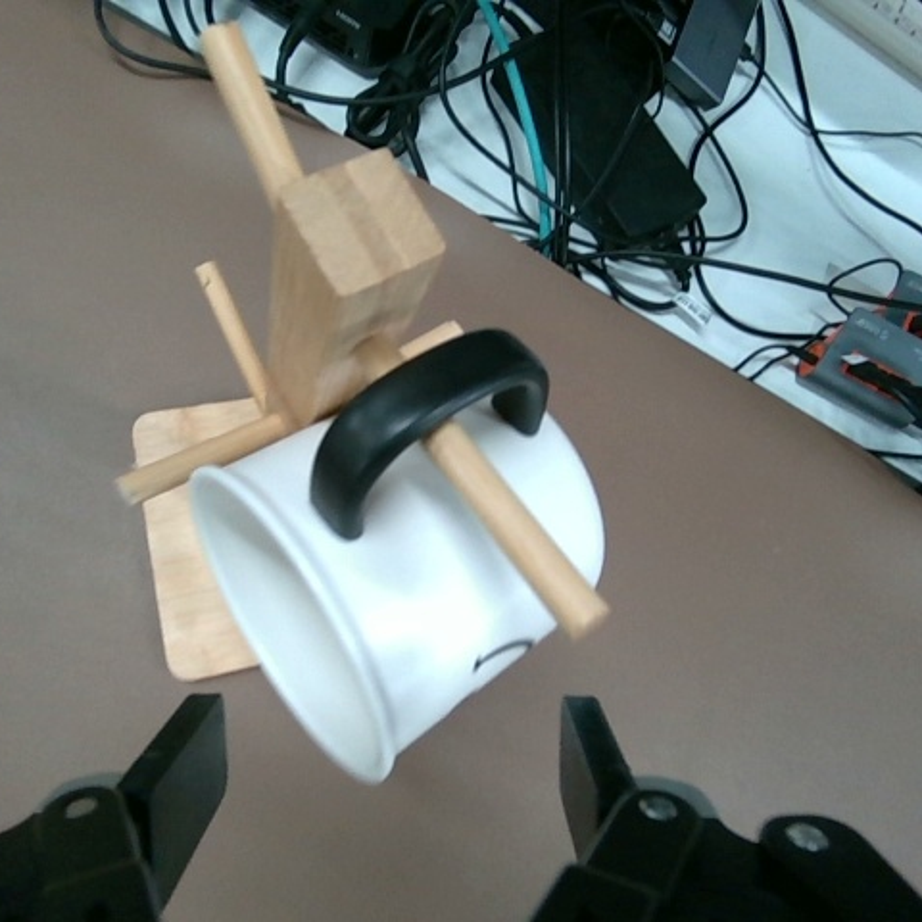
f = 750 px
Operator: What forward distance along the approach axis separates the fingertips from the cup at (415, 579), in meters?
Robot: ~0.012 meters
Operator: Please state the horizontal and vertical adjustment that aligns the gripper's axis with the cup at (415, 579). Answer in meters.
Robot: right by 0.005 meters / up by 0.036 meters
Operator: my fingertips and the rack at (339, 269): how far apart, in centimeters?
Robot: ~10.3 centimeters
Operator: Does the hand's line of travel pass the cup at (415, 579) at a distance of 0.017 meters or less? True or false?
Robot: false
